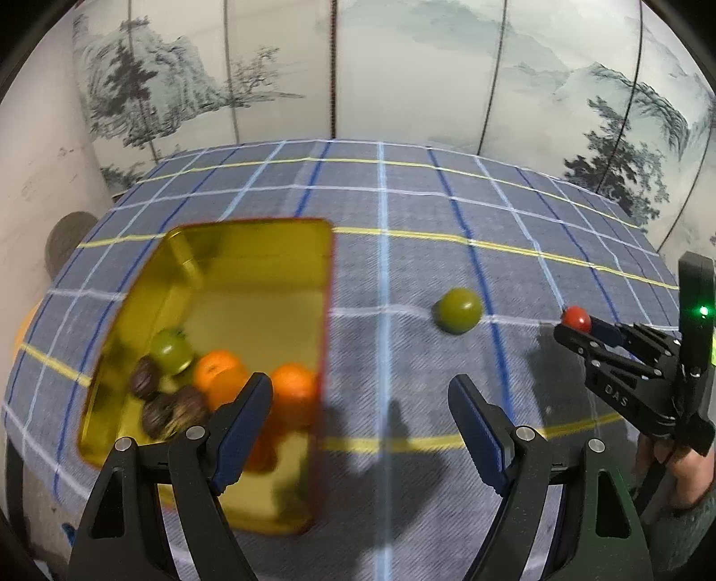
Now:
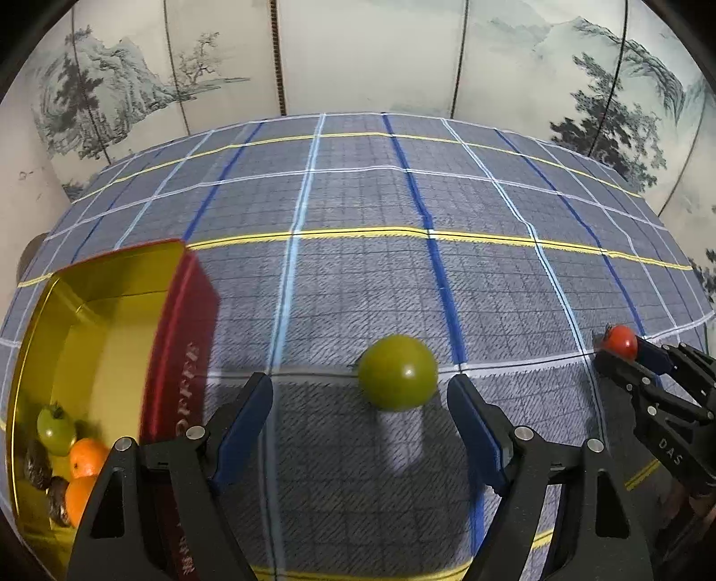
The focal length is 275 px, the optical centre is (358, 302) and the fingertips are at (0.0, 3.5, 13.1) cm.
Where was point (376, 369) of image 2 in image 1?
[449, 303]
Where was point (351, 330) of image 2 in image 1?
[429, 289]
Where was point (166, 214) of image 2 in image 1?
[266, 204]
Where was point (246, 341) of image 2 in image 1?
[361, 290]
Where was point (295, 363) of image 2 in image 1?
[398, 303]
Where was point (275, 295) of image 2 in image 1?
[377, 267]
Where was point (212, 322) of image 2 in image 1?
[331, 279]
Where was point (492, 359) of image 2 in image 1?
[510, 315]
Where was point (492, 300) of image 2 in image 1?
[509, 284]
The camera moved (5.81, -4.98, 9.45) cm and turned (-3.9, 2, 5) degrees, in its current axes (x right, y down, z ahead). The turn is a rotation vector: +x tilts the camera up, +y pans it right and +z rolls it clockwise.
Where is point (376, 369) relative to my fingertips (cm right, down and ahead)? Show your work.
In image 1: (449, 303)
Lens distortion: small
Without the rotation = (449, 303) rotated by (3.9, -2, -5) degrees = (438, 277)
Parallax in y = 277 − 369 = -92 px
Pixels from centre = 277 − 302 = -25 px
Depth = (focal length × move down − pixels from centre × move ahead) ÷ parallax = (275 × (-4.98) − (-25) × 9.45) ÷ (-92) = (-1369.5 − (-236.25)) ÷ (-92) = -1133.25 ÷ (-92) = 12.3 cm
Right of the camera = (x − centre x) × depth ÷ focal length = (376 − 358) × 12.3 ÷ 275 = 0.8 cm
Down from the camera = (y − centre y) × depth ÷ focal length = (369 − 302) × 12.3 ÷ 275 = 3.0 cm
From the fingertips = (right, down, depth) − fingertips = (0.8, 3.0, 12.3) − (0.0, 3.5, 13.1) = (0.8, -0.5, -0.8) cm
Between the fingers? yes
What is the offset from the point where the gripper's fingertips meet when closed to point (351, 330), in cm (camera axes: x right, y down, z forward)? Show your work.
In image 1: (429, 289)
Lens distortion: small
Without the rotation = (429, 289) rotated by (3.9, -2, -5) degrees = (417, 265)
Parallax in x = 417 − 351 = 66 px
Pixels from centre = 417 − 358 = 59 px
Depth = (focal length × move right − pixels from centre × move ahead) ÷ parallax = (275 × 5.81 − 59 × 9.45) ÷ 66 = (1597.75 − 557.55) ÷ 66 = 1040.2 ÷ 66 = 15.8 cm
Right of the camera = (x − centre x) × depth ÷ focal length = (351 − 358) × 15.8 ÷ 275 = -0.4 cm
Down from the camera = (y − centre y) × depth ÷ focal length = (330 − 302) × 15.8 ÷ 275 = 1.6 cm
From the fingertips = (right, down, depth) − fingertips = (-0.4, 1.6, 15.8) − (0.0, 3.5, 13.1) = (-0.4, -1.9, 2.7) cm
Between the fingers? no
